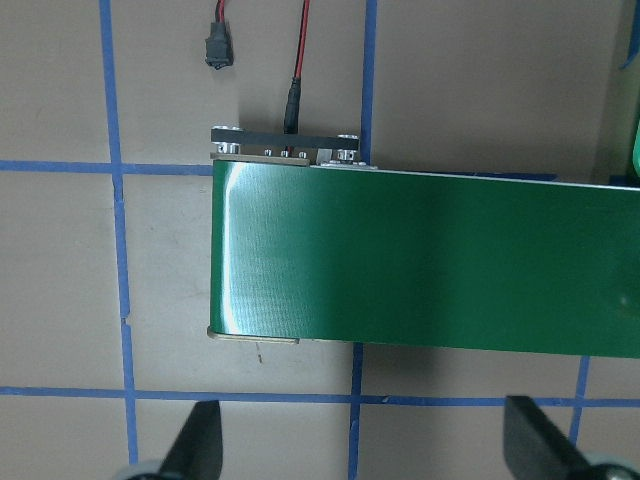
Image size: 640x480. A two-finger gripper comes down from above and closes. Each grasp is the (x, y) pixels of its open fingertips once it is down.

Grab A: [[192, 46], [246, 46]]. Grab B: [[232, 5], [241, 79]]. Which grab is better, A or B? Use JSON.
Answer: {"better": "A", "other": "slips"}

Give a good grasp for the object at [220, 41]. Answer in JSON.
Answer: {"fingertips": [[196, 48], [241, 41]]}

